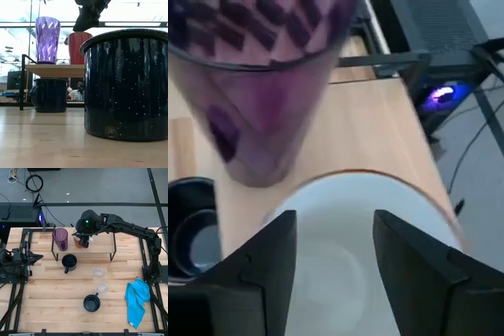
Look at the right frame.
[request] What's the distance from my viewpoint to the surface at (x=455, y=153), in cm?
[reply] Approximately 149.5 cm.
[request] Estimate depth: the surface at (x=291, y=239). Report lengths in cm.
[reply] Approximately 8.6 cm.
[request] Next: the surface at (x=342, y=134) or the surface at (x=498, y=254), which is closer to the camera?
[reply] The surface at (x=342, y=134).
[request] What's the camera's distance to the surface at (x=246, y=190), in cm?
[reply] Approximately 25.0 cm.
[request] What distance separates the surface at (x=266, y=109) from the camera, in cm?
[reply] Approximately 13.6 cm.
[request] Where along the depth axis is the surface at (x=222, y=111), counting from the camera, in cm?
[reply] Approximately 13.5 cm.
